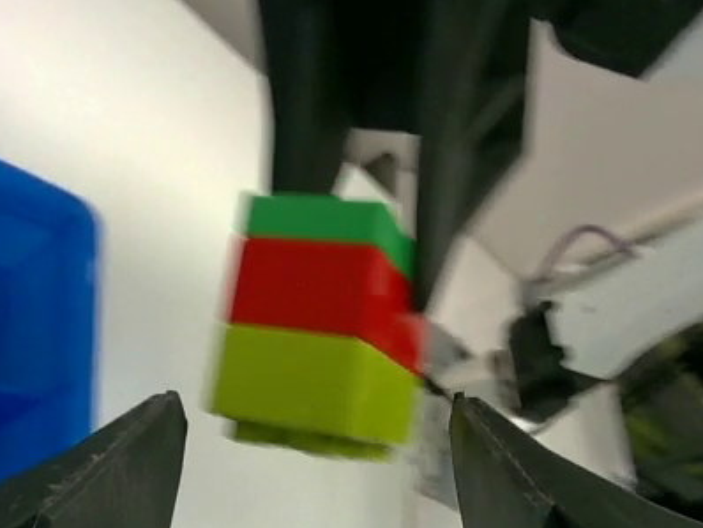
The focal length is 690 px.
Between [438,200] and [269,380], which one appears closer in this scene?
[269,380]

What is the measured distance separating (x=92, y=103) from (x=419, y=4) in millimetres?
353

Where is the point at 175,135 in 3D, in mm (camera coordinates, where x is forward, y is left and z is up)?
(531, 133, 97)

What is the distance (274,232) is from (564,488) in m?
0.08

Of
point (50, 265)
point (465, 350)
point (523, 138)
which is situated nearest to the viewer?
point (523, 138)

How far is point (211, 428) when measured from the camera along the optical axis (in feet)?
1.43

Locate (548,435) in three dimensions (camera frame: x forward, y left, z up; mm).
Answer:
(867, -251, -218)

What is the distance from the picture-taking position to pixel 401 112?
0.659 ft

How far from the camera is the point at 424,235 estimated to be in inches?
6.51

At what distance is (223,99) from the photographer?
1.979 ft

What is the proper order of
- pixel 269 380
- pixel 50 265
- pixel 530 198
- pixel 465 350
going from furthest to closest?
pixel 530 198 → pixel 465 350 → pixel 50 265 → pixel 269 380

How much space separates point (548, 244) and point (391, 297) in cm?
83.0

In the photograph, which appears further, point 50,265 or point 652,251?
point 652,251

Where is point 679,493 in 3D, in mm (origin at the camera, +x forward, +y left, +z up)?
(3128, -1523, -1065)

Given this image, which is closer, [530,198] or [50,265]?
[50,265]

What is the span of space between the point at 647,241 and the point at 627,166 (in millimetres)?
142

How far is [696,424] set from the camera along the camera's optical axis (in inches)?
128.76

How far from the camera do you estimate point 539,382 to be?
57.1 cm

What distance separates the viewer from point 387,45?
0.625 feet

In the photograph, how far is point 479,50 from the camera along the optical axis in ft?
0.55

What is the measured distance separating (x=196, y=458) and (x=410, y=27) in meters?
0.31

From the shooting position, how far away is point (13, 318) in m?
0.33

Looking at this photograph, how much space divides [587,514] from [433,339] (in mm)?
626
